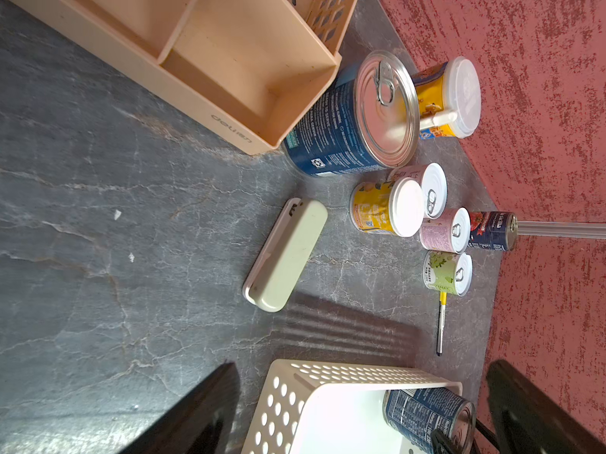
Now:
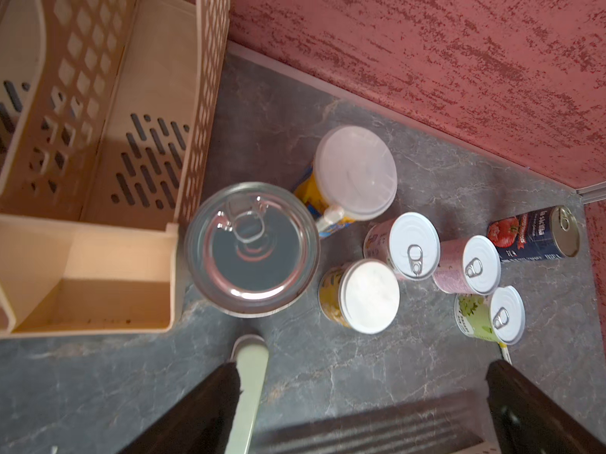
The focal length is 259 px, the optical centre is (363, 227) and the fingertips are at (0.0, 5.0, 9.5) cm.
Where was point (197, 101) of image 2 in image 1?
out of view
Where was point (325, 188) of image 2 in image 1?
[447, 95]
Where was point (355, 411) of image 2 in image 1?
[349, 304]
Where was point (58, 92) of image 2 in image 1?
out of view
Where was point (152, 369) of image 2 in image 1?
[219, 186]
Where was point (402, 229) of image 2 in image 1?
[430, 174]
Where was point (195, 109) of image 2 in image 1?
out of view
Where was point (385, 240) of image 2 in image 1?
[418, 175]
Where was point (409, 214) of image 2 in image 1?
[436, 166]
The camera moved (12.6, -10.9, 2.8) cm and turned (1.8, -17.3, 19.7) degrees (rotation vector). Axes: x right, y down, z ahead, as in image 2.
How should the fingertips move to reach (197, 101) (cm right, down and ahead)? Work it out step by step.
In image 1: out of view, so can't triangulate
Estimated depth: about 19.1 cm
Right of the camera: about -12.3 cm
Down from the camera: about -8.8 cm
From the fingertips = (right, down, depth) - fingertips = (-12.3, -8.8, 19.1) - (0.0, 5.0, 9.5) = (-12.3, -13.8, 9.6) cm
Between the fingers? no
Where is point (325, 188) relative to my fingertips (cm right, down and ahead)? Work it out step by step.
In image 1: (447, 95)
Lens distortion: small
Corrected for the turn = (447, 95) rotated by (-1.8, 17.3, -19.7) degrees = (484, 52)
Shift in x = 484 - 325 = 159 px
Pixels from centre = 484 - 363 = 121 px
Depth = (focal length * move right - pixels from centre * move ahead) / shift = (259 * 12.6 - 121 * 2.8) / 159 = (3263.4 - 338.8) / 159 = 2924.6 / 159 = 18.4 cm
Right of the camera: about -2.7 cm
Down from the camera: about -2.6 cm
From the fingertips = (right, down, depth) - fingertips = (-2.7, -2.6, 18.4) - (0.0, 5.0, 9.5) = (-2.7, -7.6, 8.9) cm
Between the fingers? no
